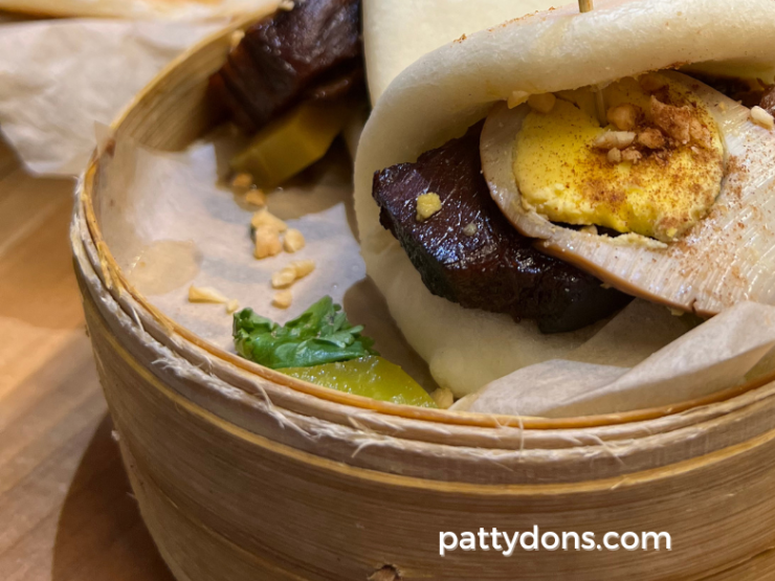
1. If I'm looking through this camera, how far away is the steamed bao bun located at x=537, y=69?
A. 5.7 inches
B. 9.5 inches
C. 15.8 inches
B
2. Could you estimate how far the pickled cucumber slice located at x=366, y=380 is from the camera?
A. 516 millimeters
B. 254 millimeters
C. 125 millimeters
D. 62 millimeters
B
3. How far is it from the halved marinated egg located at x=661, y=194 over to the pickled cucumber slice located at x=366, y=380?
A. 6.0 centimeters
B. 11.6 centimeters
A
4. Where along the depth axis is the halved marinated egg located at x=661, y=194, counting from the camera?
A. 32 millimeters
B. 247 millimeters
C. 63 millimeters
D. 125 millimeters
B
